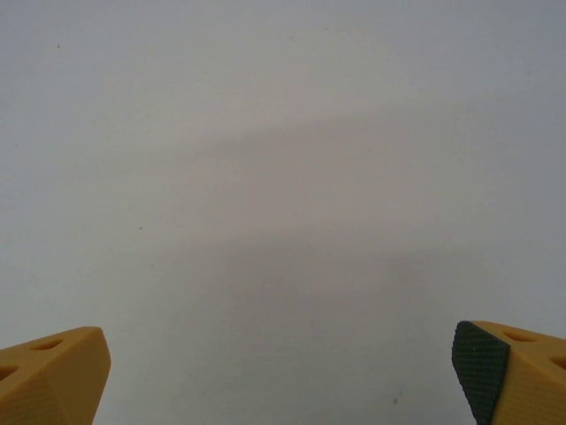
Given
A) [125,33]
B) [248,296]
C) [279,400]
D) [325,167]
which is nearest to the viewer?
[279,400]

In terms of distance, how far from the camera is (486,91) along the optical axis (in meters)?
0.23

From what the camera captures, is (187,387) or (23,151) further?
(23,151)

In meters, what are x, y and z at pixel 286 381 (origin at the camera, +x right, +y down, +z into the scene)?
(0.001, 0.070, 0.143)

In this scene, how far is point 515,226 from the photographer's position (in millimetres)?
174

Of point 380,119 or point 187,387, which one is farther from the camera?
point 380,119

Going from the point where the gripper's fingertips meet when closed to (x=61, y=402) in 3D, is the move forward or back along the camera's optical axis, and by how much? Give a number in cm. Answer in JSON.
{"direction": "back", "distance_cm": 1.8}

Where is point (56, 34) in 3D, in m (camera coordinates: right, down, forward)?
(-0.190, -0.147, 0.283)

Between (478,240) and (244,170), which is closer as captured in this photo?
(478,240)

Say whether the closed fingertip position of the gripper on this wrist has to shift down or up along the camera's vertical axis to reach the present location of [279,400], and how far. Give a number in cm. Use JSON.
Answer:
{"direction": "down", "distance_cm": 4.1}

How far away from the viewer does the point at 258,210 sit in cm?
18.6

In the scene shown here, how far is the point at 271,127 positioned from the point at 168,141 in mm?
65

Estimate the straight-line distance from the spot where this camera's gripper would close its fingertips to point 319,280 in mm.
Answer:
73

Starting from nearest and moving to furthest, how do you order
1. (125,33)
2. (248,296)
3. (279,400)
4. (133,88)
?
1. (279,400)
2. (248,296)
3. (133,88)
4. (125,33)

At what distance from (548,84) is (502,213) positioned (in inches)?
4.50

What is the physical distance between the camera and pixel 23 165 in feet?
0.69

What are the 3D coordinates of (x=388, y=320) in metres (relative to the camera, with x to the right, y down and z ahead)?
(0.046, 0.048, 0.153)

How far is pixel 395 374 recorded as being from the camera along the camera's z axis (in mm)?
142

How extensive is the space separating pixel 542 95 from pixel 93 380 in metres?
0.28

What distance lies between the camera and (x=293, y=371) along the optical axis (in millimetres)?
145

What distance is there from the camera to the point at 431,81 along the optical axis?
0.23m

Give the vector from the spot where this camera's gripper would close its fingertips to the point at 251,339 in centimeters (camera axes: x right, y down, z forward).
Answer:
(-1.6, 2.1, 5.8)

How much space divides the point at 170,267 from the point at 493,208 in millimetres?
169

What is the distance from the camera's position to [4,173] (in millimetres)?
209

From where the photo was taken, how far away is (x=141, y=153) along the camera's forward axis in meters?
0.21

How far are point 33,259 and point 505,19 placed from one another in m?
0.36

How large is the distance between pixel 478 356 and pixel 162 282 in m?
0.14
